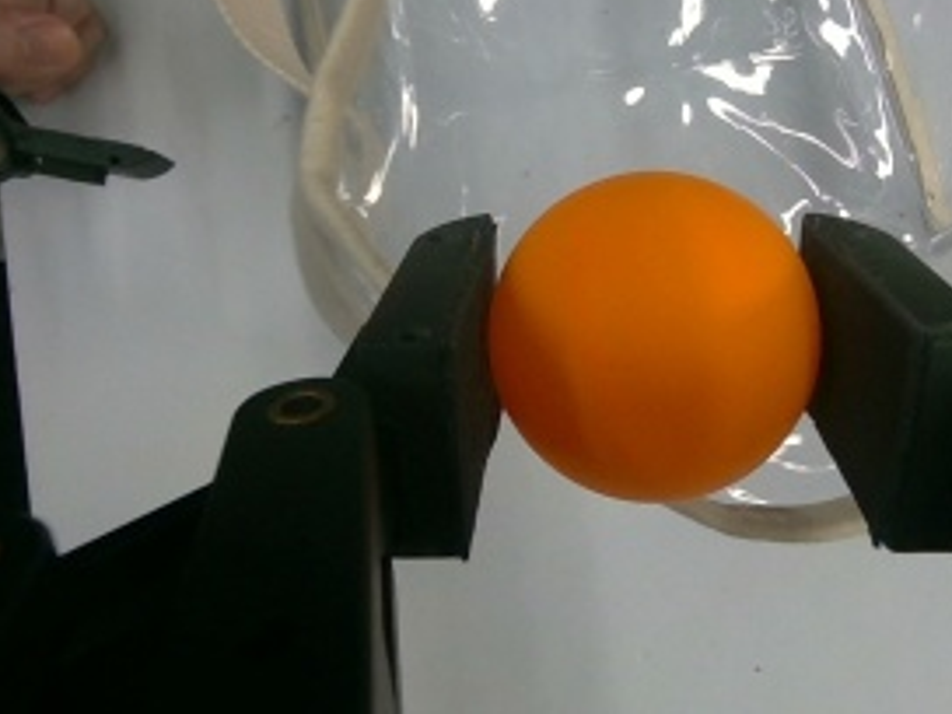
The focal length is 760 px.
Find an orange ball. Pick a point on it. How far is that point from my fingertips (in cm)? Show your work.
Where the fingertips would meet: at (653, 338), depth ≈ 11.2 cm
Orange ball: at (652, 330), depth ≈ 8.6 cm
Forward = object depth − fingertip depth = 8.6 − 11.2 = -2.6 cm
Right of the fingertips ≈ -0.2 cm
Down from the fingertips ≈ -0.2 cm
Total distance = √(forward² + right² + down²) = √((-2.6)² + (-0.2)² + (-0.2)²) = 2.6 cm
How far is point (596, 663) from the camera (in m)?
0.310
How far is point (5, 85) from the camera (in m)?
0.270
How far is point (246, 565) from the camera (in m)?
0.055
